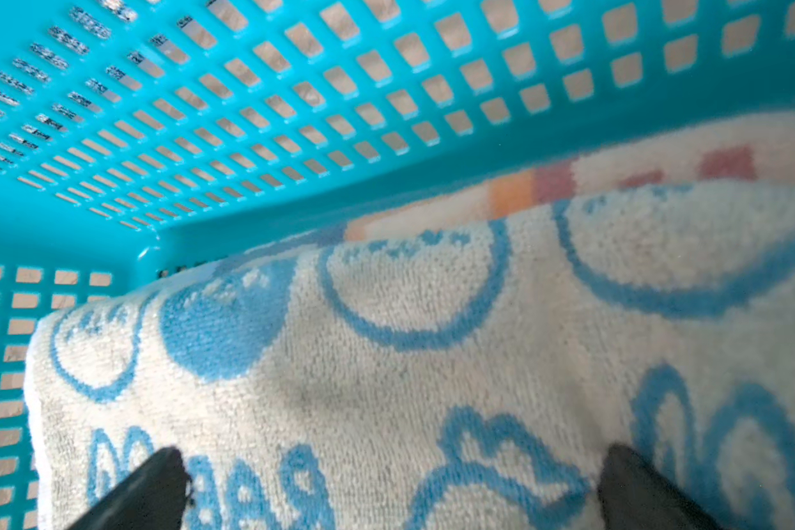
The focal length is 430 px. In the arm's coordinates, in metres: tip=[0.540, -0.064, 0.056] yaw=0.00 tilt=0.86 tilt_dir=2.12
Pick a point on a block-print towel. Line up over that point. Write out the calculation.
Block-print towel: at (717, 167)
Spot straight below the gripper: (401, 473)
Error right in the picture ≈ 0.068 m
Error up in the picture ≈ 0.058 m
Picture right, in the arm's axes = (cos(yaw), sin(yaw)) = (cos(0.00), sin(0.00)) = (1.000, 0.000)
Picture up, in the arm's axes = (-sin(yaw), cos(yaw)) = (0.000, 1.000)
Move = error right · picture right + error up · picture up = 0.068 · (1.000, 0.000) + 0.058 · (0.000, 1.000) = (0.068, 0.058) m
Goal = tip + move = (0.540, -0.064) + (0.068, 0.058) = (0.608, -0.006) m
Distance to move = √(0.068² + 0.058²) = 0.089 m
Lined up before the move (within 0.02 m)? 0.089 ≥ 0.02, so no
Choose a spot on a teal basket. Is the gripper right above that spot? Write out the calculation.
Teal basket: at (253, 21)
Spot straight below the gripper: (401, 473)
Error right in the picture ≈ -0.021 m
Error up in the picture ≈ 0.098 m
Picture right, in the arm's axes = (cos(yaw), sin(yaw)) = (cos(0.00), sin(0.00)) = (1.000, 0.000)
Picture up, in the arm's axes = (-sin(yaw), cos(yaw)) = (0.000, 1.000)
Move = error right · picture right + error up · picture up = -0.021 · (1.000, 0.000) + 0.098 · (0.000, 1.000) = (-0.021, 0.098) m
Goal = tip + move = (0.540, -0.064) + (-0.021, 0.098) = (0.519, 0.034) m
Distance to move = √((-0.021)² + 0.098²) = 0.100 m
Lined up (within 0.02 m)? 0.100 ≥ 0.02, so no
